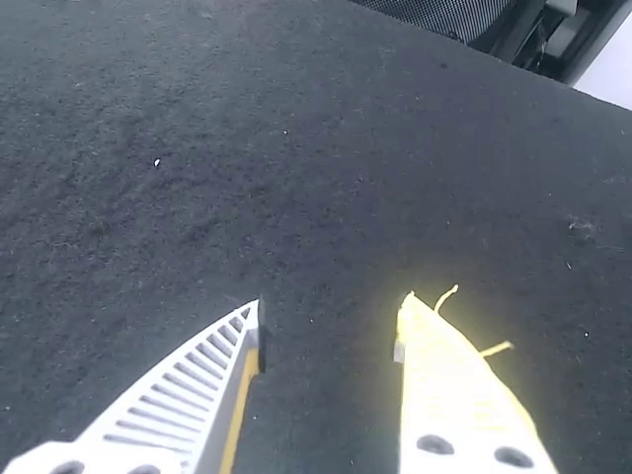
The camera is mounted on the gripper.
From the viewpoint of this photo, the spot at pixel (360, 145) is 267 mm away.
Looking through the camera, the spot at pixel (55, 229) is about 199 mm away.
The range from the camera to the spot at pixel (343, 356) is 192 mm.
The spot at pixel (477, 193) lies at roughly 265 mm from the camera.
The depth of the spot at pixel (223, 370) is 90 mm.
